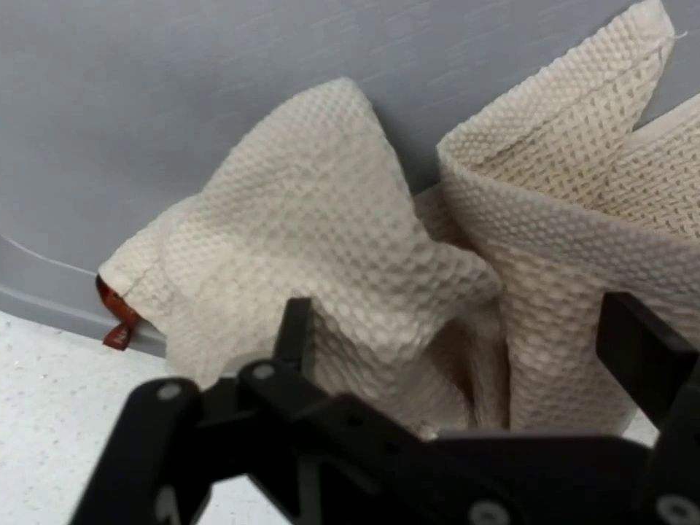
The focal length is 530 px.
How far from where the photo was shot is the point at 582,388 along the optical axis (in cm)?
16.8

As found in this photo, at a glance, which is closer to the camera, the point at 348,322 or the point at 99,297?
the point at 348,322

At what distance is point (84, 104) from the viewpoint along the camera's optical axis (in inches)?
7.25

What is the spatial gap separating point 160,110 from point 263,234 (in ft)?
0.222

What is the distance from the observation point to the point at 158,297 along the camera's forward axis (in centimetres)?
20.8

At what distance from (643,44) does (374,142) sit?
104mm

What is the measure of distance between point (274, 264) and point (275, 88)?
67 millimetres

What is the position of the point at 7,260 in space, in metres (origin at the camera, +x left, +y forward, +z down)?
(0.133, 0.208, -0.001)

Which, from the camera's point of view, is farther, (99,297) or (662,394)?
(99,297)

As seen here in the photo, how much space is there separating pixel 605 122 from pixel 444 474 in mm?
154

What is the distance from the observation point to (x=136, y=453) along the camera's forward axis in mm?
89

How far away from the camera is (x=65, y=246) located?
21.2 cm

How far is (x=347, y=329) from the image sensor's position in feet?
0.483

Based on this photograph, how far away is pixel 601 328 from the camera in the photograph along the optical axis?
0.508 feet

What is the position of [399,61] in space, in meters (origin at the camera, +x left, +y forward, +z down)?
(-0.017, 0.182, -0.069)

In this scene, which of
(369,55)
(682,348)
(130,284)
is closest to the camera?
(682,348)

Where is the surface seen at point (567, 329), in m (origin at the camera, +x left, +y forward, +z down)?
(-0.066, 0.160, 0.020)

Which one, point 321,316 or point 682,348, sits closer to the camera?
point 682,348

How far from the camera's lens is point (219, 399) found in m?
0.112

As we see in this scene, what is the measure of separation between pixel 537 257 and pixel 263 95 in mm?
107

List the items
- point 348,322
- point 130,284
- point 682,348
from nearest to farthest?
point 682,348
point 348,322
point 130,284

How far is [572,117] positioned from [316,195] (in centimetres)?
10.3

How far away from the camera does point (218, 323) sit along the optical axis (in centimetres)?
16.4
